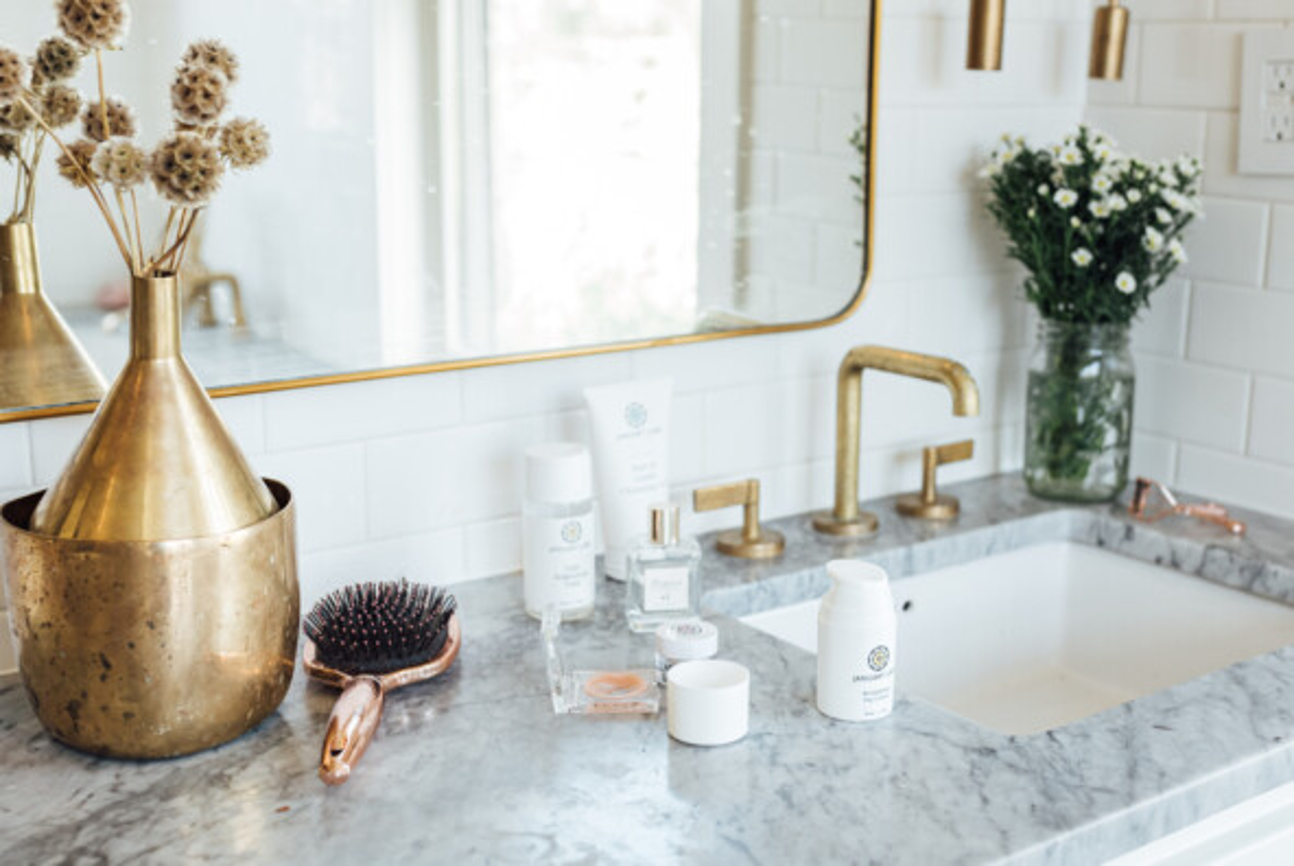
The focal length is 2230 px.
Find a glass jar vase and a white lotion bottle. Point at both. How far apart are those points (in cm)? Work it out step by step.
Glass jar vase: pixel (1078, 412), depth ≈ 202.4 cm
White lotion bottle: pixel (558, 532), depth ≈ 172.4 cm
Difference across the image ≈ 47.0 cm
Depth difference = 202.4 − 172.4 = 30.0 cm
Total distance = √(difference across the image² + depth difference²) = √(47.0² + 30.0²) = 55.8 cm
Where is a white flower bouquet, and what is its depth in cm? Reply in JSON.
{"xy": [1091, 224], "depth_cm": 195.6}
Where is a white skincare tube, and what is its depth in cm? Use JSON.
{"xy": [628, 460], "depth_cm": 183.6}
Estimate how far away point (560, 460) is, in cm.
170.7
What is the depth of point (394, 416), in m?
1.765
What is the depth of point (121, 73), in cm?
158.5
